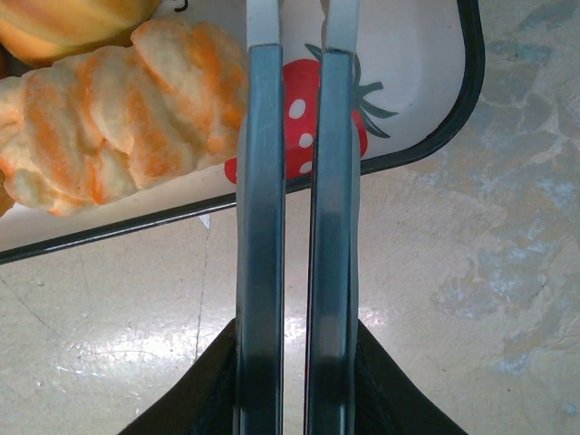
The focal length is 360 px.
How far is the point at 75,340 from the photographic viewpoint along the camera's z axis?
0.645 feet

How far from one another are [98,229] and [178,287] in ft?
0.166

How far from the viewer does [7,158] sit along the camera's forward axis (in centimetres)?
13.7

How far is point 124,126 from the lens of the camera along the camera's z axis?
13.0cm

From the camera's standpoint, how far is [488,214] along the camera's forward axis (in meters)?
0.188

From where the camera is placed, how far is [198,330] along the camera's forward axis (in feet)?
0.646

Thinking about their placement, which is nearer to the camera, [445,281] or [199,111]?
[199,111]

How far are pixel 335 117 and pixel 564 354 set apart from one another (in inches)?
8.57

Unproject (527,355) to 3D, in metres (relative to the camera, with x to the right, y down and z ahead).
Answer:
(0.137, 0.081, 0.203)

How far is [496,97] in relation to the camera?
0.584 feet

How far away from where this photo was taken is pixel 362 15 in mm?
166

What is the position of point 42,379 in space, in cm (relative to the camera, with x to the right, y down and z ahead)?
(-14.2, 9.3, 20.1)

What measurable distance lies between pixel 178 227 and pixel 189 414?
142mm

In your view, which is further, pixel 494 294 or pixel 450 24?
pixel 494 294

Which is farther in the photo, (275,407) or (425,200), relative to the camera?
(425,200)

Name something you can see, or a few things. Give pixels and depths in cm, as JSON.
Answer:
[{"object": "twisted pastry", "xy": [119, 109], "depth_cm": 12.8}]

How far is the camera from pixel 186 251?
18.9 cm

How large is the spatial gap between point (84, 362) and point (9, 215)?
0.090 metres
